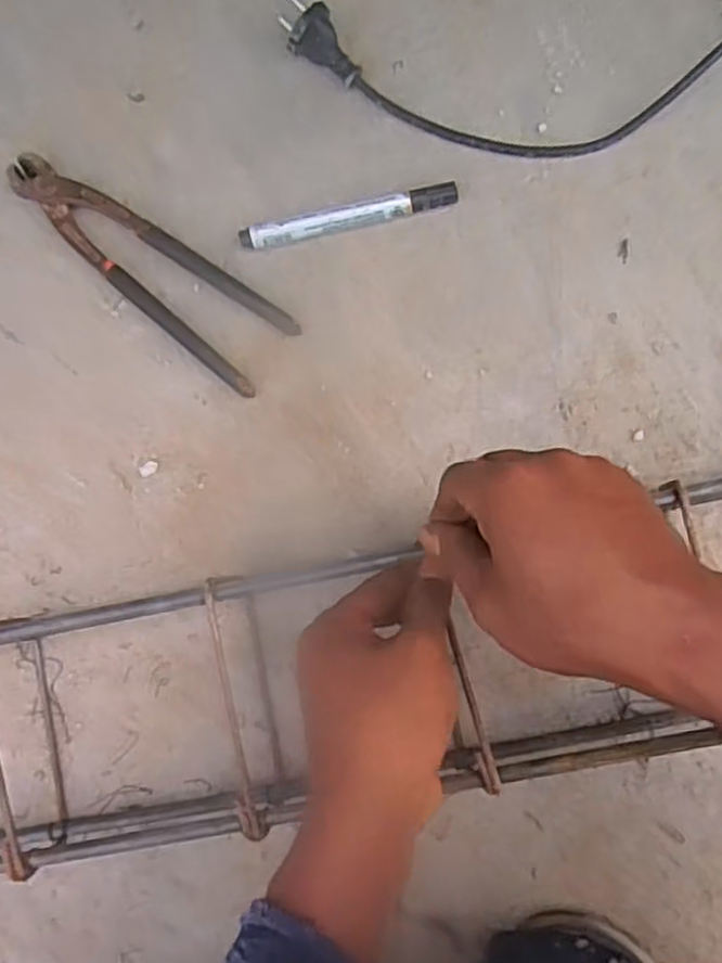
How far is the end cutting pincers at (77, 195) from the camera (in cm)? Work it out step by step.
Opposite edges: (14, 191), (245, 377)
Real span parallel to the image plane ≈ 19.8 cm
Span in pixels = √((245 − 14)² + (377 − 191)²) = 297 px
Focal length ≈ 770 px
Distance = focal length × real span ÷ span in pixels = 770 × 19.8 ÷ 297 = 51.3 cm
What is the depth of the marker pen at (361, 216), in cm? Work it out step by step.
Opposite edges: (239, 242), (458, 192)
Real span parallel to the image plane ≈ 14.7 cm
Span in pixels = √((458 − 239)² + (242 − 192)²) = 225 px
Distance = focal length × real span ÷ span in pixels = 770 × 14.7 ÷ 225 = 50.3 cm
